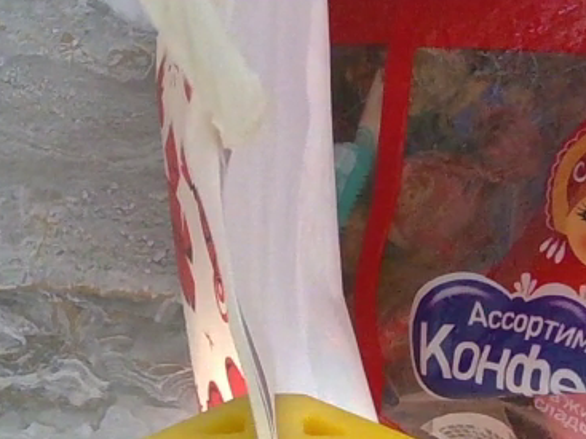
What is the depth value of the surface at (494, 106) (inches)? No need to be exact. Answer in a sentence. The estimated depth of the surface at (494, 106) from the camera is 8 in.
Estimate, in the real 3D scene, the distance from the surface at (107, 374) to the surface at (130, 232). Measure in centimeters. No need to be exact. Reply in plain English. Straight-line distance, the surface at (107, 374) to the surface at (130, 232): 7 cm.
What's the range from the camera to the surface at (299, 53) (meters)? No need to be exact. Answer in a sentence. The surface at (299, 53) lies at roughly 0.09 m from the camera.
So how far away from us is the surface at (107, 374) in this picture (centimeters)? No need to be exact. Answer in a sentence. Seen from the camera, the surface at (107, 374) lies at a depth of 30 cm.
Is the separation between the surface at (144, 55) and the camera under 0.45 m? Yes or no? yes
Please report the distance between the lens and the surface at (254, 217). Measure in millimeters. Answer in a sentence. The z-distance from the camera to the surface at (254, 217) is 88 mm.
